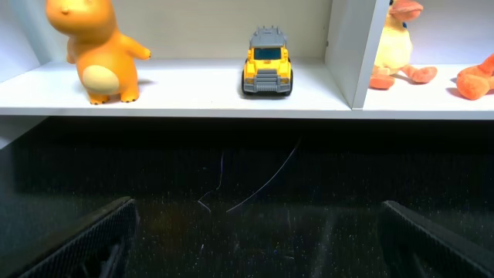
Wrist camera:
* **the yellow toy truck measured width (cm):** 5.5
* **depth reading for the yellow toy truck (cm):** 29.3
